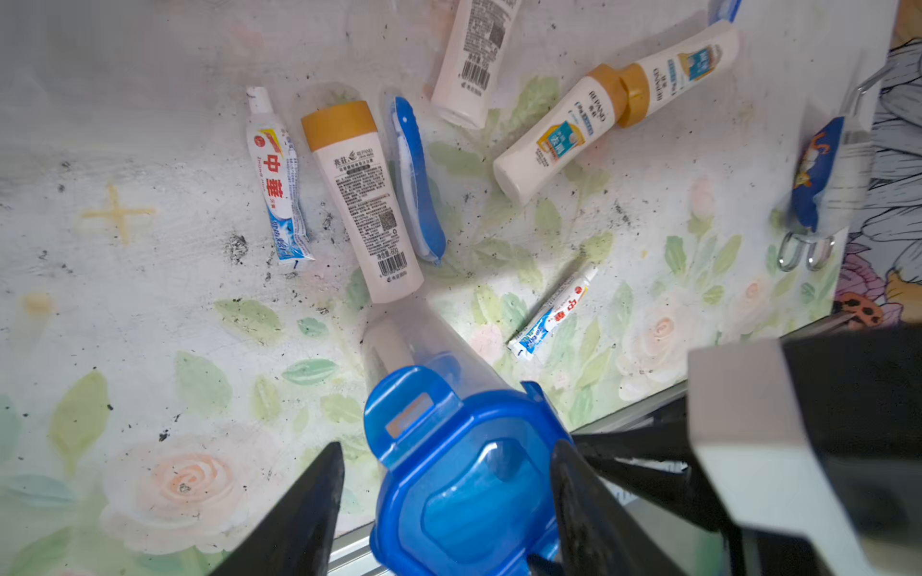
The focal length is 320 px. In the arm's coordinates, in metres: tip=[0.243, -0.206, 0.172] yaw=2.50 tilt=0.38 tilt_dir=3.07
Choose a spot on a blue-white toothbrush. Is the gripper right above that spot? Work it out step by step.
Blue-white toothbrush: at (416, 179)
Going straight down, the gripper lands at: (430, 409)
Offset right in the image ≈ 0.026 m, after correcting for the viewing angle (in raw pixels, the point is left of the landing spot)
Offset up in the image ≈ 0.077 m
Image right, in the arm's axes = (cos(yaw), sin(yaw)) = (cos(2.50), sin(2.50)) = (-0.801, 0.598)
Image up, in the arm's axes = (-sin(yaw), cos(yaw)) = (-0.598, -0.801)
Move = offset right × image right + offset up × image up = 0.026 × (-0.801, 0.598) + 0.077 × (-0.598, -0.801) = (-0.067, -0.046) m
Goal = tip + move = (0.243, -0.206) + (-0.067, -0.046) = (0.176, -0.252) m
Distance to move = √((-0.067)² + (-0.046)²) = 0.081 m
Lined up (within 0.02 m)? 0.081 ≥ 0.02, so no
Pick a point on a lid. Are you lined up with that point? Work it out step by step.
Lid: at (464, 474)
Going straight down, the gripper lands at: (430, 409)
Offset right in the image ≈ 0.011 m
Offset up in the image ≈ -0.026 m
Image right, in the arm's axes = (cos(yaw), sin(yaw)) = (cos(2.50), sin(2.50)) = (-0.801, 0.598)
Image up, in the arm's axes = (-sin(yaw), cos(yaw)) = (-0.598, -0.801)
Move = offset right × image right + offset up × image up = 0.011 × (-0.801, 0.598) + (-0.026) × (-0.598, -0.801) = (0.007, 0.027) m
Goal = tip + move = (0.243, -0.206) + (0.007, 0.027) = (0.250, -0.179) m
Distance to move = √(0.007² + 0.027²) = 0.028 m
Lined up (within 0.02 m)? 0.028 ≥ 0.02, so no
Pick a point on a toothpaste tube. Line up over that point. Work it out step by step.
Toothpaste tube: at (274, 174)
Going straight down, the gripper lands at: (430, 409)
Offset right in the image ≈ -0.059 m
Offset up in the image ≈ 0.079 m
Image right, in the arm's axes = (cos(yaw), sin(yaw)) = (cos(2.50), sin(2.50)) = (-0.801, 0.598)
Image up, in the arm's axes = (-sin(yaw), cos(yaw)) = (-0.598, -0.801)
Move = offset right × image right + offset up × image up = -0.059 × (-0.801, 0.598) + 0.079 × (-0.598, -0.801) = (0.000, -0.099) m
Goal = tip + move = (0.243, -0.206) + (0.000, -0.099) = (0.243, -0.305) m
Distance to move = √(0.000² + (-0.099)²) = 0.099 m
Lined up already (within 0.02 m)? 0.099 ≥ 0.02, so no
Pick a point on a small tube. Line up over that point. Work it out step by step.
Small tube: at (551, 314)
Going straight down, the gripper lands at: (430, 409)
Offset right in the image ≈ 0.145 m
Offset up in the image ≈ -0.032 m, after correcting for the viewing angle (in raw pixels, the point is above the landing spot)
Image right, in the arm's axes = (cos(yaw), sin(yaw)) = (cos(2.50), sin(2.50)) = (-0.801, 0.598)
Image up, in the arm's axes = (-sin(yaw), cos(yaw)) = (-0.598, -0.801)
Move = offset right × image right + offset up × image up = 0.145 × (-0.801, 0.598) + (-0.032) × (-0.598, -0.801) = (-0.097, 0.112) m
Goal = tip + move = (0.243, -0.206) + (-0.097, 0.112) = (0.146, -0.094) m
Distance to move = √((-0.097)² + 0.112²) = 0.148 m
Lined up already (within 0.02 m)? 0.148 ≥ 0.02, so no
